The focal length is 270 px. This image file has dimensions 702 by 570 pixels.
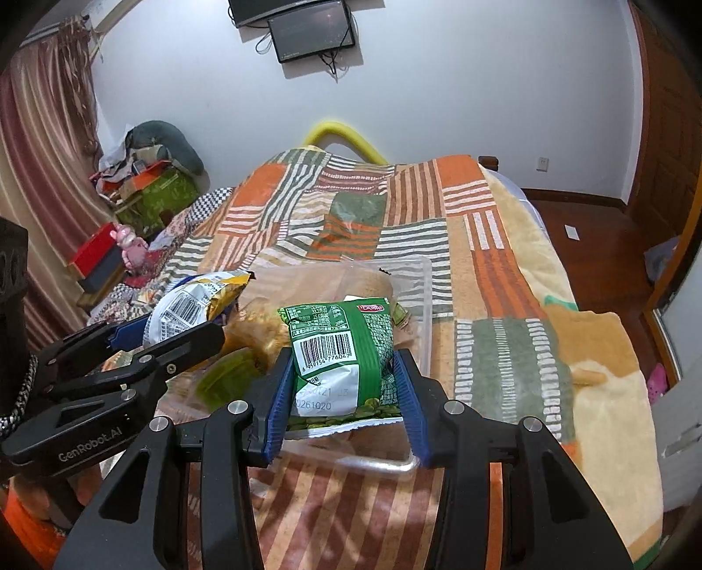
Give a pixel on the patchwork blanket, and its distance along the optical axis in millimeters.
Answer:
(504,272), 303 millimeters

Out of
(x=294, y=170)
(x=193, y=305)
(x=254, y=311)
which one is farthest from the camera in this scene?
(x=294, y=170)

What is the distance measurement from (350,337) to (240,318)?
127mm

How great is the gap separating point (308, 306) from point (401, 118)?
4.716 ft

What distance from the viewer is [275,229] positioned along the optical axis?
20.78 inches

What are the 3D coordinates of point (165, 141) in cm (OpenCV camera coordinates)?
(-108.6, -91.7, 120.6)

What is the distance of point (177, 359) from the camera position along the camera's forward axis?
10.4 centimetres

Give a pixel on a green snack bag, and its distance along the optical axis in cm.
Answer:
(345, 350), 10.6 cm

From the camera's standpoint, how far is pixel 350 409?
102mm

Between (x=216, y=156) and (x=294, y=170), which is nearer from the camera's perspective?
(x=294, y=170)

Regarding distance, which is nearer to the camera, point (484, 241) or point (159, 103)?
point (484, 241)

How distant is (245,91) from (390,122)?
816mm

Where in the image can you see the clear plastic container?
[423,307]

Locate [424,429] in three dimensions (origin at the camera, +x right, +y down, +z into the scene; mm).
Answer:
(24, 41, 70)

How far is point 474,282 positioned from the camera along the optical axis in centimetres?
30.3

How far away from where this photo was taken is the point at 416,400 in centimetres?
8.2

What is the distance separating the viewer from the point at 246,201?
2.108 ft

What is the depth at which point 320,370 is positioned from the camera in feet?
0.33

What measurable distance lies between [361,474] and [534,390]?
0.14 metres

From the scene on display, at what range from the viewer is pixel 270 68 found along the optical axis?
1024 mm

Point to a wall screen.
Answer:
(311, 29)
